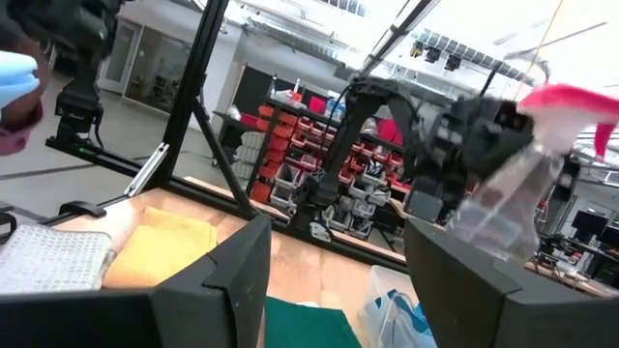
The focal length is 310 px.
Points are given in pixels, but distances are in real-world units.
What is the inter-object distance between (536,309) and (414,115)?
541 mm

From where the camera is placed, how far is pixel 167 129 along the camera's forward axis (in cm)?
73.2

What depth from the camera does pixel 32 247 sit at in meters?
0.363

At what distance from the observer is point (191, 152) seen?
11.813 feet

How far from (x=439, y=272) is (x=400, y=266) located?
78.9cm

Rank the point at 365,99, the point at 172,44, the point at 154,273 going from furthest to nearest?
the point at 172,44, the point at 365,99, the point at 154,273

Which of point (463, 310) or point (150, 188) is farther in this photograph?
point (150, 188)

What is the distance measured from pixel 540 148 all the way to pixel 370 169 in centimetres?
204.0

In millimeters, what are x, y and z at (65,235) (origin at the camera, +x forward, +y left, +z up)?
(398, 315, -76)

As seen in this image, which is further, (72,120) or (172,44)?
(172,44)

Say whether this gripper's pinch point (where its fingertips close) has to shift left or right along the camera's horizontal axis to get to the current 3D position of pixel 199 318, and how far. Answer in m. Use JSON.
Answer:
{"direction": "left", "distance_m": 0.028}

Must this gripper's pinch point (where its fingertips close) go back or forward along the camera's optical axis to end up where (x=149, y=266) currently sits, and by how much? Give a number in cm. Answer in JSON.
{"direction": "forward", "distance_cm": 29.4}

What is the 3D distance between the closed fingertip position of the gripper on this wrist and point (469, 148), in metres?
0.332

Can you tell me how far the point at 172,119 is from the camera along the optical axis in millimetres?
723

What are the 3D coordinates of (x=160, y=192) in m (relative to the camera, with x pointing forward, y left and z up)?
(0.731, 0.353, -0.039)

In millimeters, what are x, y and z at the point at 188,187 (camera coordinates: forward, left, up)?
(793, 311, -27)

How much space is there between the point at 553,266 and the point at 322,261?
8.174 ft

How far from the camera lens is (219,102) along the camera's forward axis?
494.5cm

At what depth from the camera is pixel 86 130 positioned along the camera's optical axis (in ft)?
2.478

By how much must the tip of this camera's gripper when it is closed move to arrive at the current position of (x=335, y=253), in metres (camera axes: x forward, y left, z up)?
(0.660, -0.049, -0.171)

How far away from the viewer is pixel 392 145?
91.03 inches

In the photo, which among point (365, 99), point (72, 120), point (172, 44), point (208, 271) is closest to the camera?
point (208, 271)

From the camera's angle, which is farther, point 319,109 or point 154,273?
point 319,109

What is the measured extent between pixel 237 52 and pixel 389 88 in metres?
4.808

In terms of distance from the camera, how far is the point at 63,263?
0.359 meters

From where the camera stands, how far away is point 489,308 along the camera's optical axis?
6.3cm

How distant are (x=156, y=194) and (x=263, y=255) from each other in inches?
27.78
